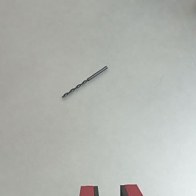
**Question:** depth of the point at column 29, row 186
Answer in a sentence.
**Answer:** The point at column 29, row 186 appears at a camera distance of 19.0 centimetres.

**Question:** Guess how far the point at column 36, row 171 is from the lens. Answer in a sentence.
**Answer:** Relative to the camera, the point at column 36, row 171 sits at a depth of 19.6 centimetres.

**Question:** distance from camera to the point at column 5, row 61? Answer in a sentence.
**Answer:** The camera depth at the point at column 5, row 61 is 26.0 centimetres.

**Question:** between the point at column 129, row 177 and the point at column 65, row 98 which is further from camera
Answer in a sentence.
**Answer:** For the point at column 129, row 177 versus the point at column 65, row 98, the deeper object is the point at column 65, row 98.

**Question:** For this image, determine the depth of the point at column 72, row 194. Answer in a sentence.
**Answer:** The point at column 72, row 194 is at a depth of 18.7 centimetres.

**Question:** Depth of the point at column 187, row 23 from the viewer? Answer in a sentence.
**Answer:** From the lens, the point at column 187, row 23 is about 28.6 centimetres away.

